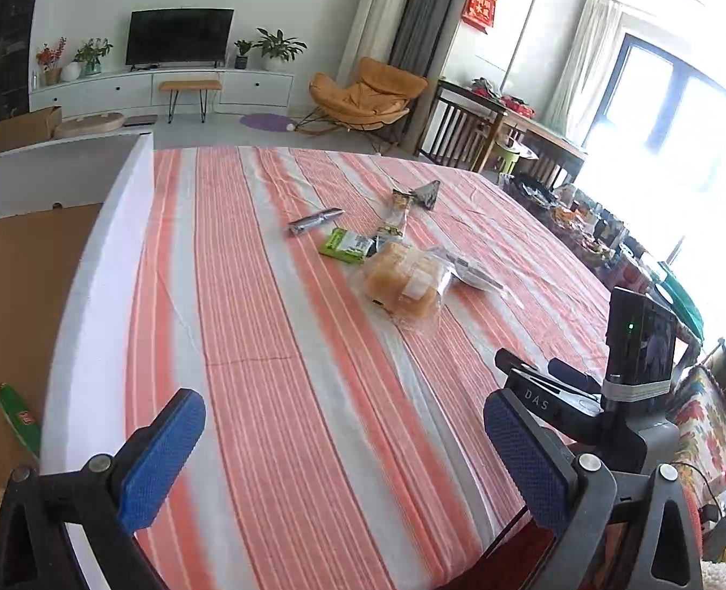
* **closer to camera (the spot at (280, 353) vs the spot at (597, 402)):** the spot at (597, 402)
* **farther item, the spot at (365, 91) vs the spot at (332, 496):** the spot at (365, 91)
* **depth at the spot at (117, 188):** 212 mm
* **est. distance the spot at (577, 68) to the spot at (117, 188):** 3744 mm
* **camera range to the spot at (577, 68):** 2177 mm
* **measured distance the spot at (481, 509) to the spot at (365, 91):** 2508 mm
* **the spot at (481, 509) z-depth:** 212 mm
